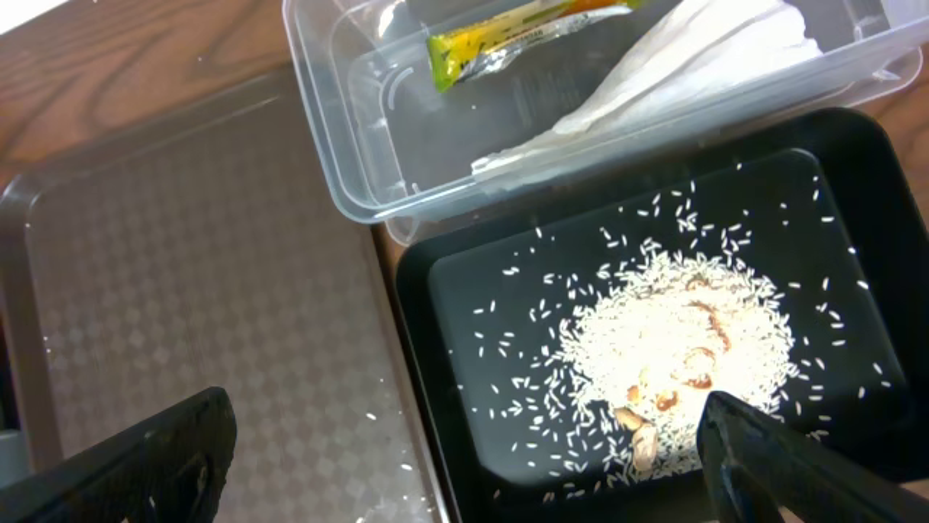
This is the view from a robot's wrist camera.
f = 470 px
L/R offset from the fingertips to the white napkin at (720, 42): Right by 6 inches.
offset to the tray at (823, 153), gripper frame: Right by 8 inches, up by 1 inch, forward by 8 inches.
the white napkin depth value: 11 inches.
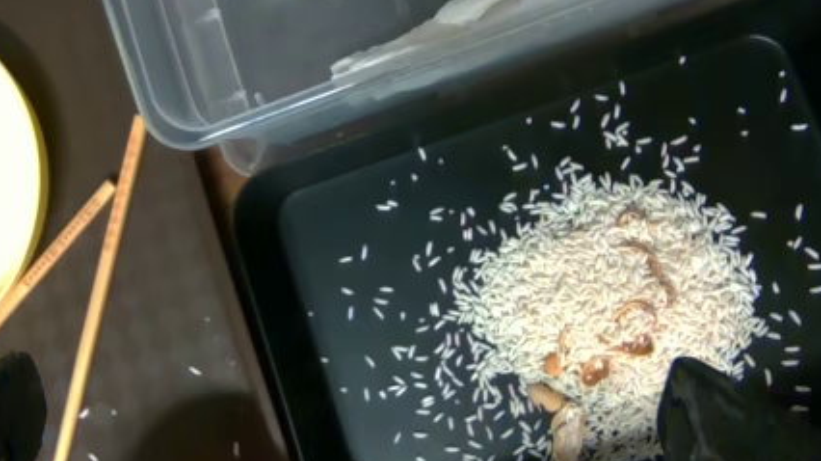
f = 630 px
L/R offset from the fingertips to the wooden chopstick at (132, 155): Left by 4 inches.
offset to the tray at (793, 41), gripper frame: Right by 8 inches, up by 1 inch, forward by 8 inches.
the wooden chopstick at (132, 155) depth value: 13 inches.
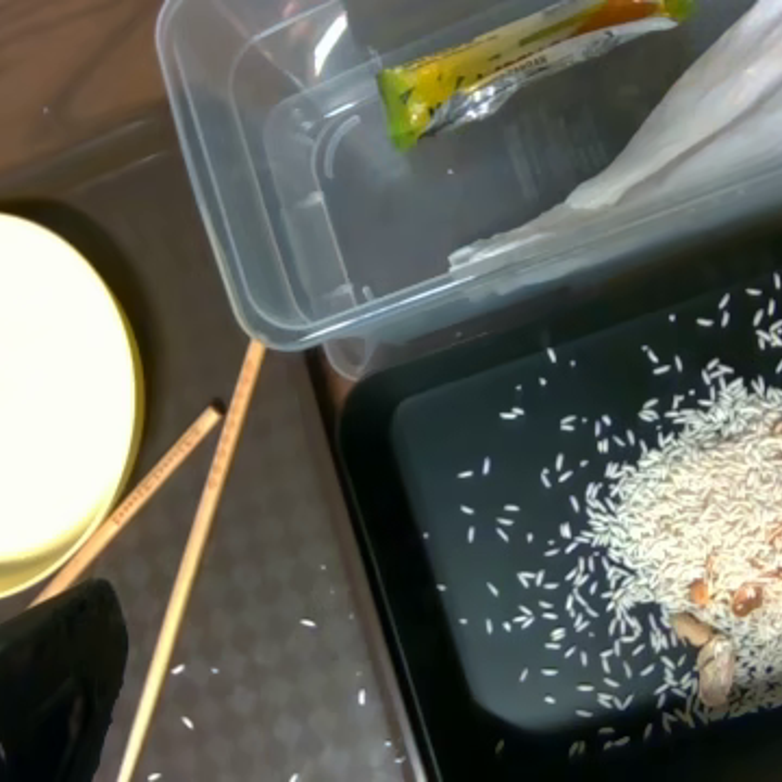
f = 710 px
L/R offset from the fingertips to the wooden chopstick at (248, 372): Left by 4 inches.
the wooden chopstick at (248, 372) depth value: 13 inches.
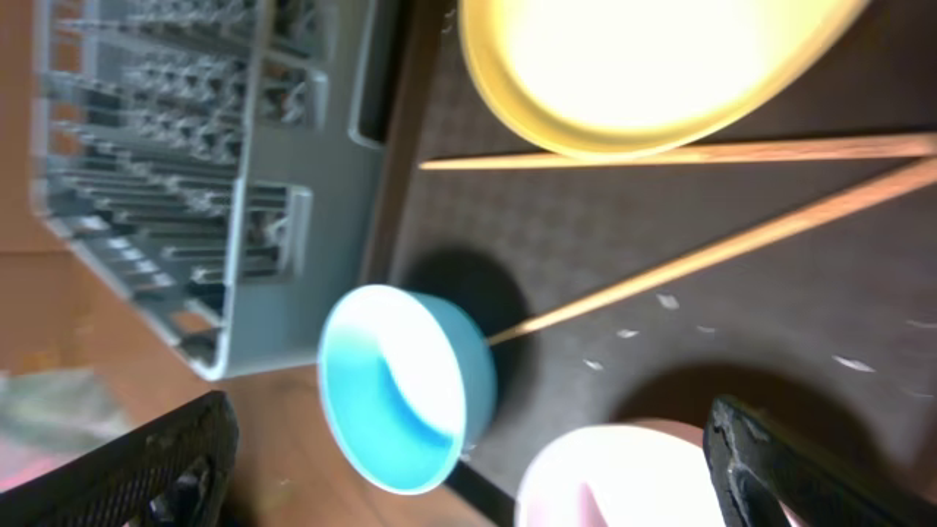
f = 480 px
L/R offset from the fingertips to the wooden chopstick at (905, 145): Right by 6 inches.
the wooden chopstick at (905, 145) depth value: 7 inches.
